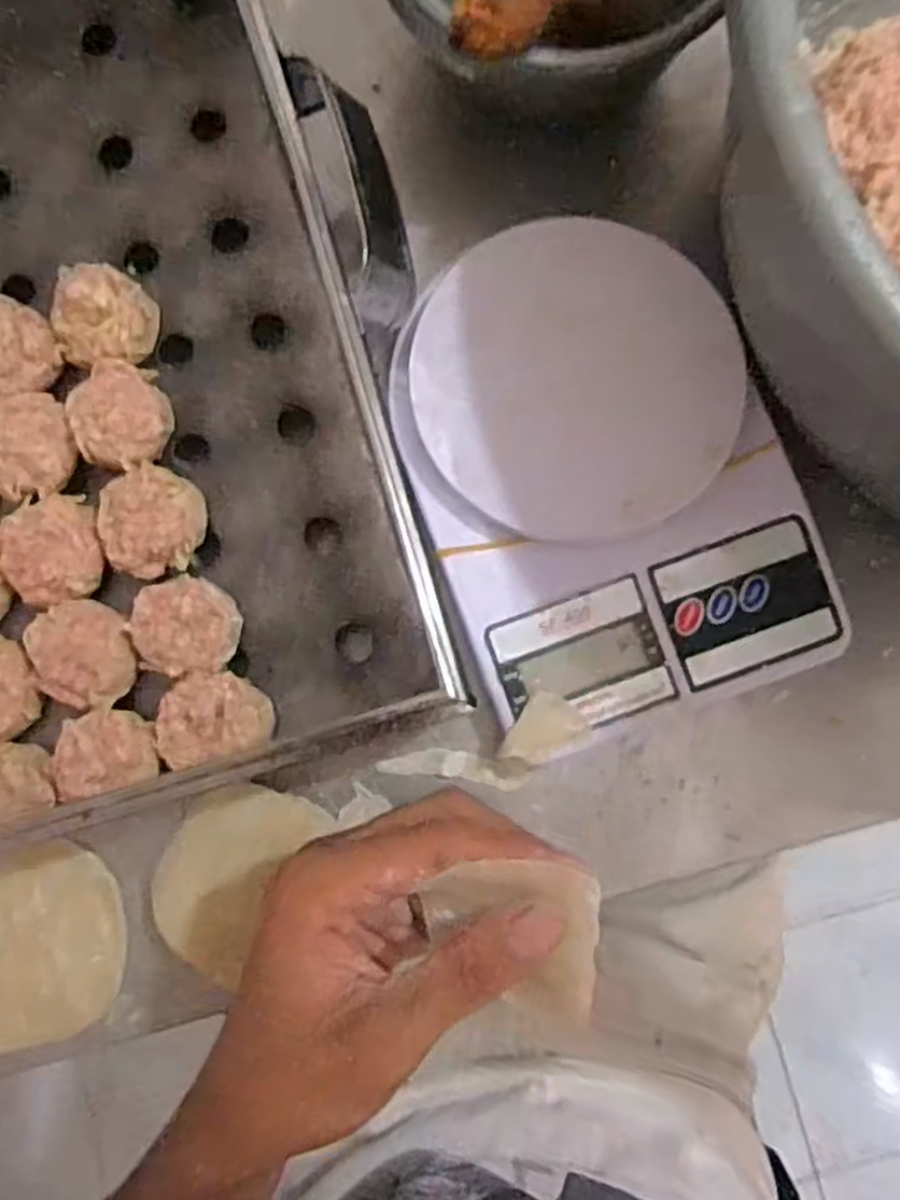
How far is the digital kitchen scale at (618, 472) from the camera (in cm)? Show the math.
Edge pixels: (516, 225), (680, 699)
Physical size ≈ 20.6 cm
Apparent size = √((680 − 516)² + (699 − 225)²) = 502 px
Focal length ≈ 850 px
Depth = focal length × physical size / apparent size = 850 × 20.6 / 502 = 34.9 cm
